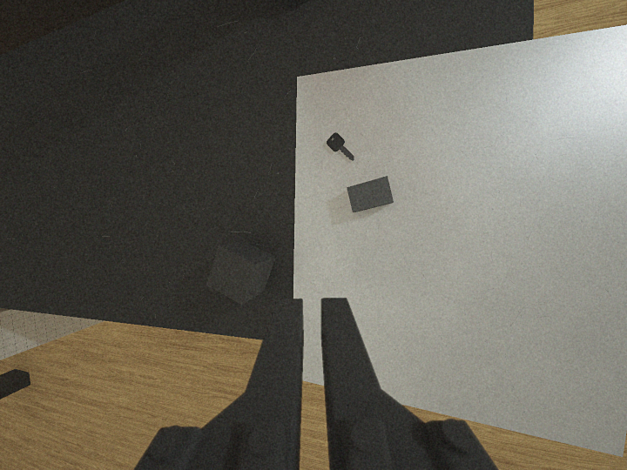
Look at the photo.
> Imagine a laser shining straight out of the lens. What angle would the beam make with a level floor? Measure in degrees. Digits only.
73
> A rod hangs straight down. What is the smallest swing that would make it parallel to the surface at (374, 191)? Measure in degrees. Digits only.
90
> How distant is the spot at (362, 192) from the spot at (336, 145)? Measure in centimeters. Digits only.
7.2
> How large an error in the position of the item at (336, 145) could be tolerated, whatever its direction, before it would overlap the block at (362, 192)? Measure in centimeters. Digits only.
3.3
